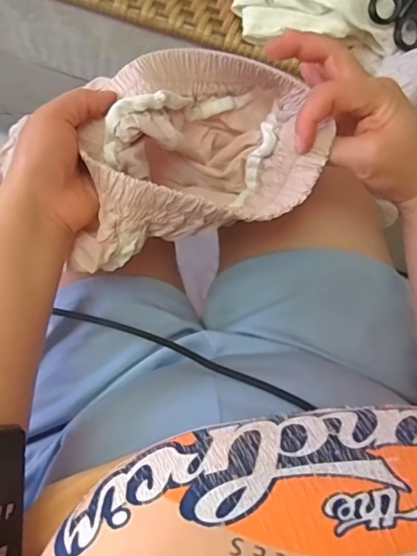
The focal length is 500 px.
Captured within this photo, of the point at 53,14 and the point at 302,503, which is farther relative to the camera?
the point at 53,14

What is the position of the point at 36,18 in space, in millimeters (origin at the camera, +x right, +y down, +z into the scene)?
(-205, -309, 561)

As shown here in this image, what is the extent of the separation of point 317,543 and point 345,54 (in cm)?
27.9

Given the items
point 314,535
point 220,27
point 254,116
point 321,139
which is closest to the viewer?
point 314,535

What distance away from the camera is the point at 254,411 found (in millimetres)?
300

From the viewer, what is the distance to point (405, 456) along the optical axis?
7.77 inches

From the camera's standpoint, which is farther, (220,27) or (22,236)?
(220,27)

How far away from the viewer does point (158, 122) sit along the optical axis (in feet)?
1.036

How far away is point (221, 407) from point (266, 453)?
0.108 metres

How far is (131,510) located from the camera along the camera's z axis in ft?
0.580

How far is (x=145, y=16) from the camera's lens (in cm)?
52.7

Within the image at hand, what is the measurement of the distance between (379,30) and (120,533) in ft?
1.621

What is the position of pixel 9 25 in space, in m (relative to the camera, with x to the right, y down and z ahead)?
(-0.246, -0.312, 0.580)

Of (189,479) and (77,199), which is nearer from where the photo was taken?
(189,479)

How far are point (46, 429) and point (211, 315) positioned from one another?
0.179m

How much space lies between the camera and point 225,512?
173mm

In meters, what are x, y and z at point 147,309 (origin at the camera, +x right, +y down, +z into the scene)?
(-0.051, 0.026, 0.408)

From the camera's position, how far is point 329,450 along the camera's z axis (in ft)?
0.648

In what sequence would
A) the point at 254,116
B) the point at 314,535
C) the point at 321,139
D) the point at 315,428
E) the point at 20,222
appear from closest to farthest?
the point at 314,535, the point at 315,428, the point at 20,222, the point at 321,139, the point at 254,116

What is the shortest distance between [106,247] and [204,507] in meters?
0.182

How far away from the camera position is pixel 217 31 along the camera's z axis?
0.527 m

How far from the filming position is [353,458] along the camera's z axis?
7.70 inches

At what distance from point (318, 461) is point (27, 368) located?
7.02 inches
